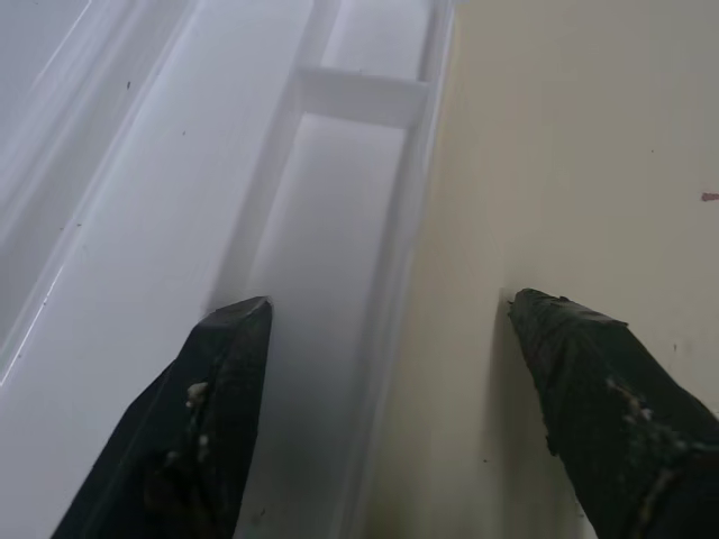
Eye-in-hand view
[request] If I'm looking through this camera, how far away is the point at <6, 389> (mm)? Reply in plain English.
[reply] The point at <6, 389> sits about 96 mm away.
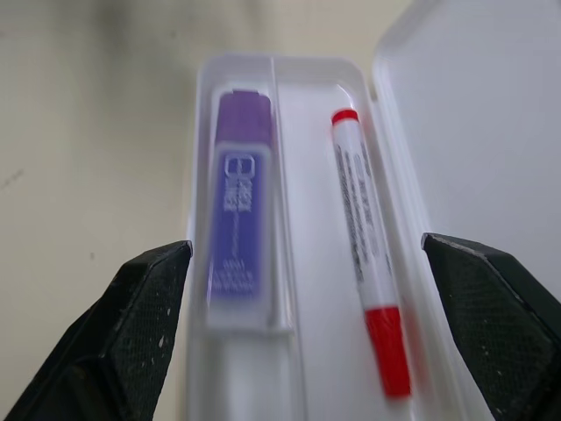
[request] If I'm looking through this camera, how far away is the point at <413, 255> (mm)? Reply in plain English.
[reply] The point at <413, 255> sits about 140 mm away.
